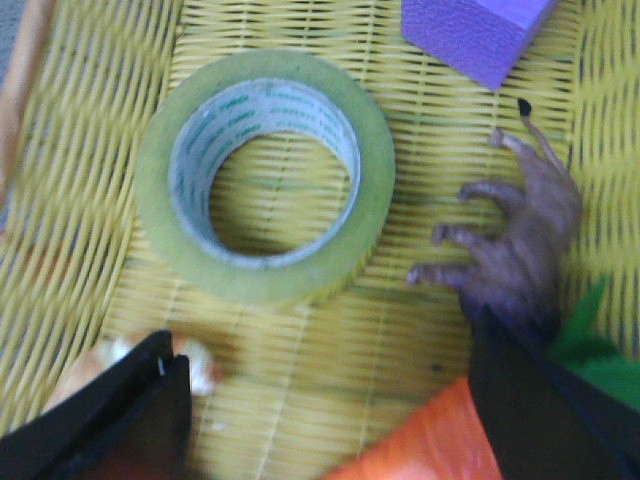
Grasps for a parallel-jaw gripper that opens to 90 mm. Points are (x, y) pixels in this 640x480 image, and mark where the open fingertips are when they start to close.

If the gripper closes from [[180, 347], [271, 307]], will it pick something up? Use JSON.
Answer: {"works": false, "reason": "finger_hits_object"}

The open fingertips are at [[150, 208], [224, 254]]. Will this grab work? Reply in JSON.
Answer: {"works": false, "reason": "finger_hits_object"}

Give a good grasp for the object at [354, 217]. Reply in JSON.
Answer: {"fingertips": [[144, 250], [229, 211]]}

